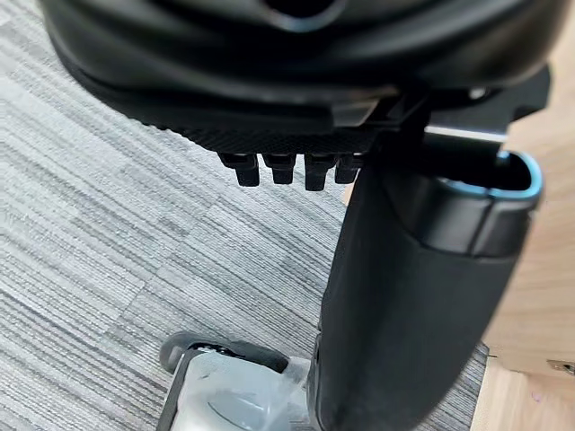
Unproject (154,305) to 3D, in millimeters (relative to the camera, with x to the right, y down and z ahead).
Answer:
(-237, 126, 437)

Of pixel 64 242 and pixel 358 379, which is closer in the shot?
pixel 358 379

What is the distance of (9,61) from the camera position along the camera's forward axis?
18.40 inches

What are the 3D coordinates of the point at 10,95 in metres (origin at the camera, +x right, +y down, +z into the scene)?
(-0.508, -0.233, 0.455)

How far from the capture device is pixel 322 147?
7.5 centimetres

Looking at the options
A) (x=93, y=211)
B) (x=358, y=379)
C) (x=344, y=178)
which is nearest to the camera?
(x=358, y=379)

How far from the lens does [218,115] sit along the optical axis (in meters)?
0.052

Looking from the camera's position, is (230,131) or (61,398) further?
(61,398)

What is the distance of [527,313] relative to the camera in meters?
0.380

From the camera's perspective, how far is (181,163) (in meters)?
0.505

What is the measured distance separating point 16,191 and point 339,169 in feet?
1.842

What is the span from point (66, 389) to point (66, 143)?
39.5 centimetres

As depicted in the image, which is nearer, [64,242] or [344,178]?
[344,178]

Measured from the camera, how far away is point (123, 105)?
50 millimetres

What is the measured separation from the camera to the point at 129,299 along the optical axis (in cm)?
43.2

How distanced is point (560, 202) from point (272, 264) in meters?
0.399

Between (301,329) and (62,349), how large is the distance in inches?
14.41

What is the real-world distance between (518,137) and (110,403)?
23.77 inches

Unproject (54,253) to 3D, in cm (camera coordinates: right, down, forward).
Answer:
(-38.7, 4.0, 42.0)

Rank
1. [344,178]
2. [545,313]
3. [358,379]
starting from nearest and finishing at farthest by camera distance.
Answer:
1. [358,379]
2. [344,178]
3. [545,313]

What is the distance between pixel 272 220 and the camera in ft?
1.725

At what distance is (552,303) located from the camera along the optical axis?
0.338 m

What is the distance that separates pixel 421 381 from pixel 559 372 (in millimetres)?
551
